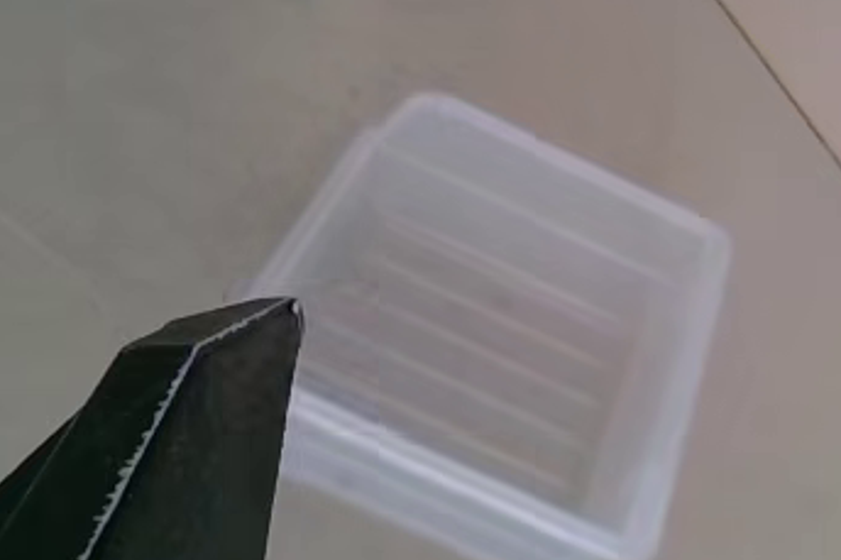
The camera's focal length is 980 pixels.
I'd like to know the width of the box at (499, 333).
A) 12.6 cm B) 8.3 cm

A

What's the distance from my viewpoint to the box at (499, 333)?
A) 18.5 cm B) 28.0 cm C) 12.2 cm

B

